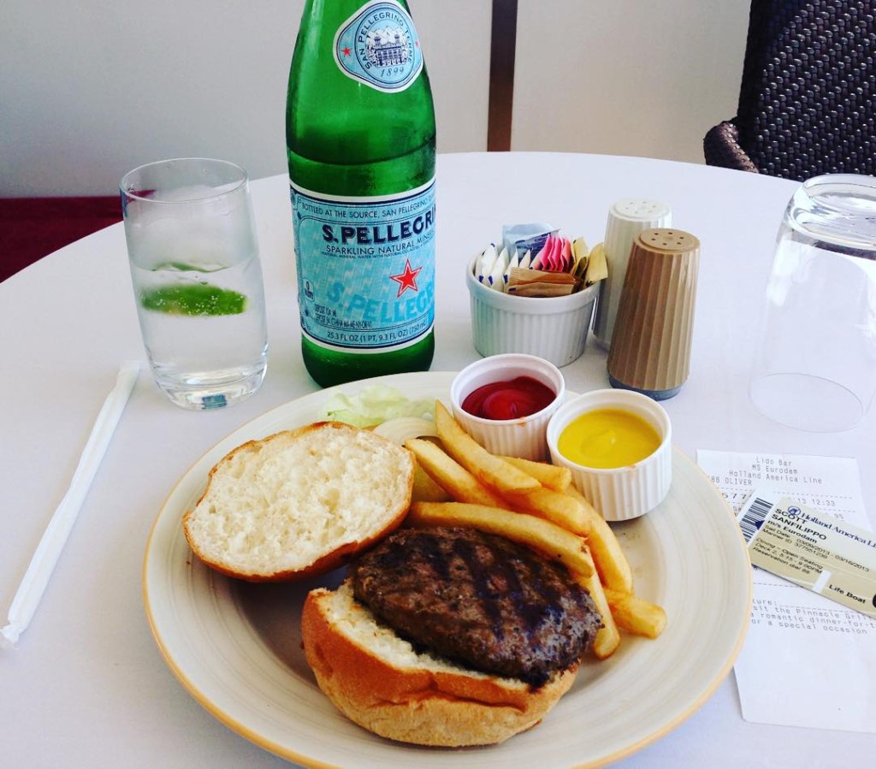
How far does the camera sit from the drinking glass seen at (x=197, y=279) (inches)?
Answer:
27.0 inches
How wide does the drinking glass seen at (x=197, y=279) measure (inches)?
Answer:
2.6 inches
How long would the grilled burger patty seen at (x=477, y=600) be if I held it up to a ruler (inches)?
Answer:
4.0 inches
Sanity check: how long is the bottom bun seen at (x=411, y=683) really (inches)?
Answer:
3.8 inches
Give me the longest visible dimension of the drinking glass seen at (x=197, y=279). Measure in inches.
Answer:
5.1 inches
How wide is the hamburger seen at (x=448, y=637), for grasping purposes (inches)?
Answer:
4.6 inches
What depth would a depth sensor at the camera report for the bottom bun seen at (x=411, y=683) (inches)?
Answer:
20.1 inches
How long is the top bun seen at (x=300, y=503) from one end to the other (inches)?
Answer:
4.3 inches
